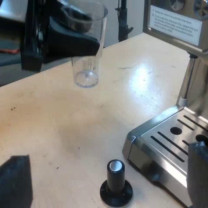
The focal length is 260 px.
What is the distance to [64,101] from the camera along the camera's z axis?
595 mm

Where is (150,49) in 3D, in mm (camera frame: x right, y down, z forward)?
(136, -158, 773)

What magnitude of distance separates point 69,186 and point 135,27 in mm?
1539

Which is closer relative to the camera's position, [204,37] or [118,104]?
[204,37]

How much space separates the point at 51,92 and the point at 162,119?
0.285 m

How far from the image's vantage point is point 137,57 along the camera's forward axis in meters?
0.741

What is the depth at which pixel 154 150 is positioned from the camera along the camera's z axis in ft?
1.311

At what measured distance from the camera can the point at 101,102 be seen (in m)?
0.586

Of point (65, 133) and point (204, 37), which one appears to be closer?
point (204, 37)

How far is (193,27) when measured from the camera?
0.265 m

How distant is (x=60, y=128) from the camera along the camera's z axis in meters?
0.528

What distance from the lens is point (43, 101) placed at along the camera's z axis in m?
0.598

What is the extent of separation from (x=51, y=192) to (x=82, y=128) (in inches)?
5.74

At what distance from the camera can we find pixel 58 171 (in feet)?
1.458

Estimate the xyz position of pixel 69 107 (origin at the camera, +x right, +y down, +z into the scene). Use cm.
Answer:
(-7.6, 0.8, 57.8)

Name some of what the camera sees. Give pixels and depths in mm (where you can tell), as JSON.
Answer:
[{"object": "steam wand", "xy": [187, 82], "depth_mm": 419}, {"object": "machine", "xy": [180, 21], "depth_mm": 276}, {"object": "glass", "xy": [88, 58]}, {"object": "black knob", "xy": [115, 184], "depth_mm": 370}, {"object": "wooden table", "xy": [49, 121], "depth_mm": 544}, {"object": "metal drip tray", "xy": [166, 141], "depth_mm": 414}]

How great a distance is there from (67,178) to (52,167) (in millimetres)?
36

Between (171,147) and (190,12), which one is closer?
(190,12)
